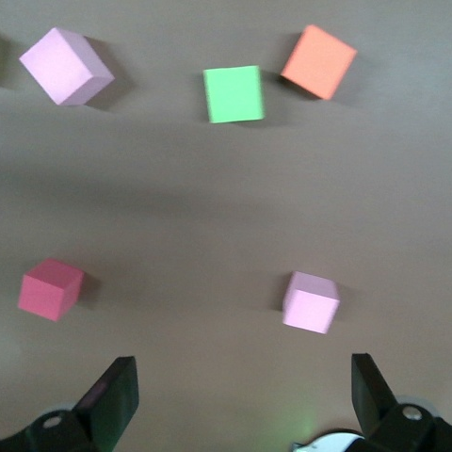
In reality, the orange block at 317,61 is 6.3 centimetres wide.
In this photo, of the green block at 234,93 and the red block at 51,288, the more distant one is the red block.
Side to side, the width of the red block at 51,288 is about 8.5 centimetres.
